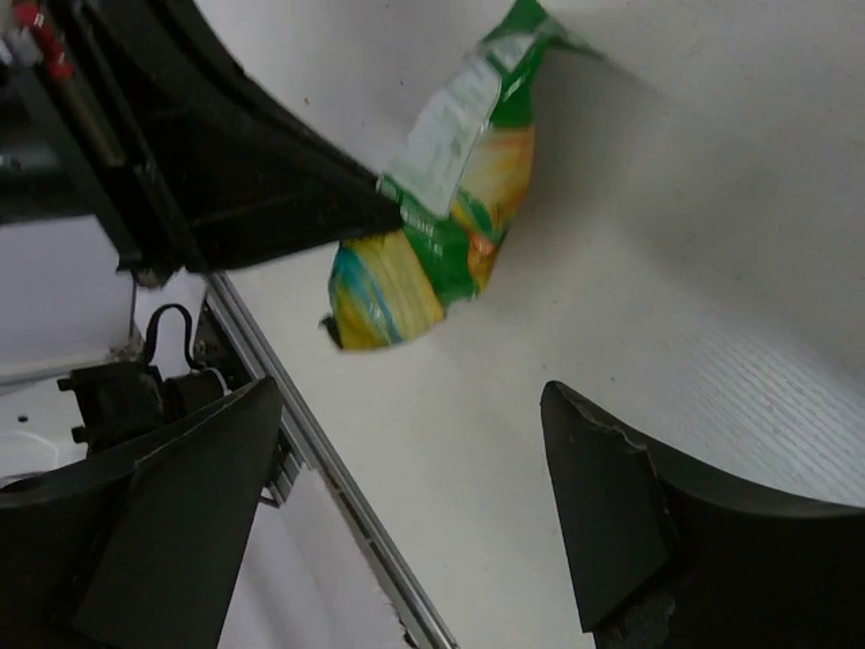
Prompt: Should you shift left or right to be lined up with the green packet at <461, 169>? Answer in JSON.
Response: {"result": "right"}

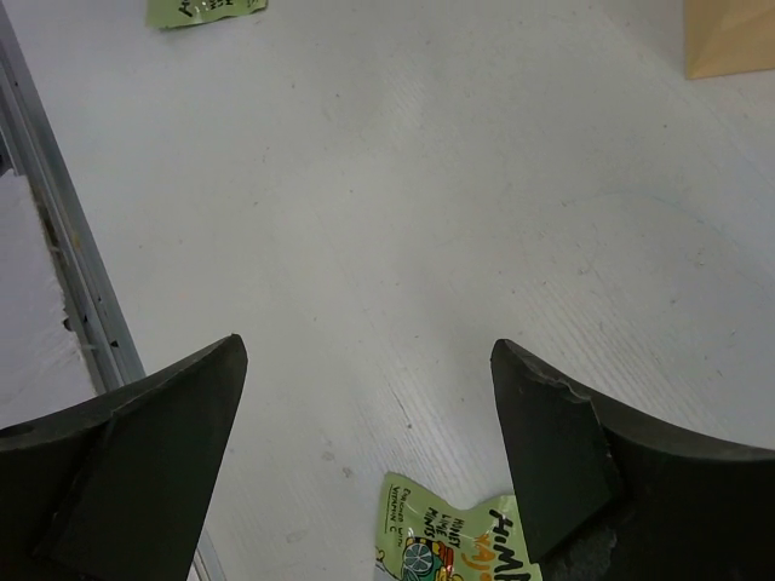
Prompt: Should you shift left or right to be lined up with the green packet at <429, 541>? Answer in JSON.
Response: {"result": "right"}

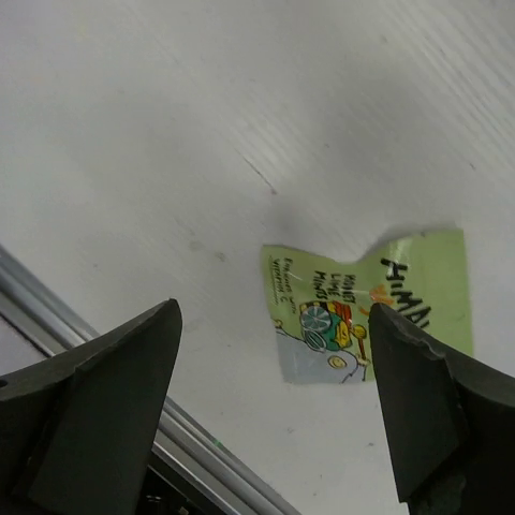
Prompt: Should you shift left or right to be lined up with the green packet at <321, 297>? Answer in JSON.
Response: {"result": "right"}

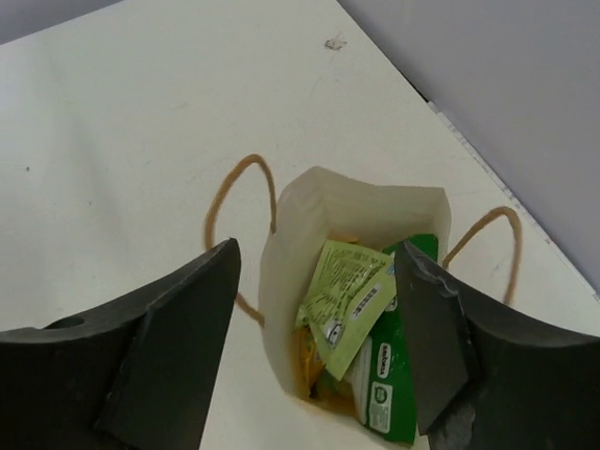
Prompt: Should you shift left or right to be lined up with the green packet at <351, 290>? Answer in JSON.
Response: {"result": "right"}

